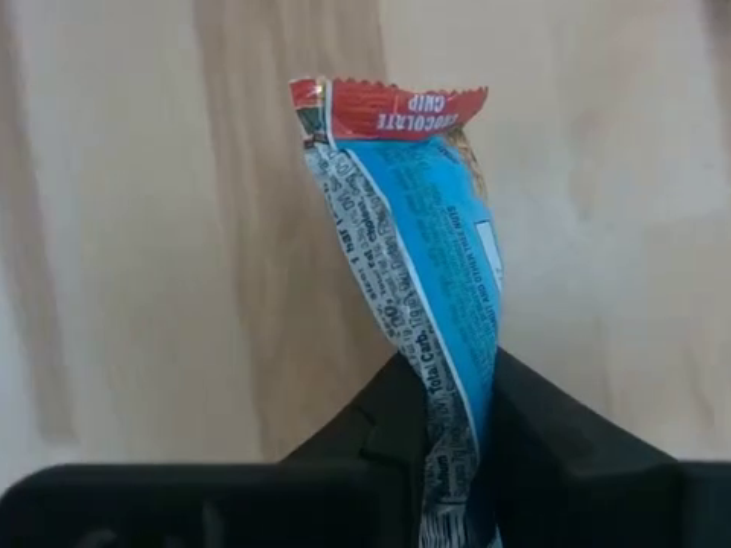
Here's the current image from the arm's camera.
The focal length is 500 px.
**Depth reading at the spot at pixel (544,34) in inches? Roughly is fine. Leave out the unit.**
5

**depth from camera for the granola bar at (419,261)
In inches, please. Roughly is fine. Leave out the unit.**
3

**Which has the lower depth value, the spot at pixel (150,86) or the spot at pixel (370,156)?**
spot at pixel (370,156)

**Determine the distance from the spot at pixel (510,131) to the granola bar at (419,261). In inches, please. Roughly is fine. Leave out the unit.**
2

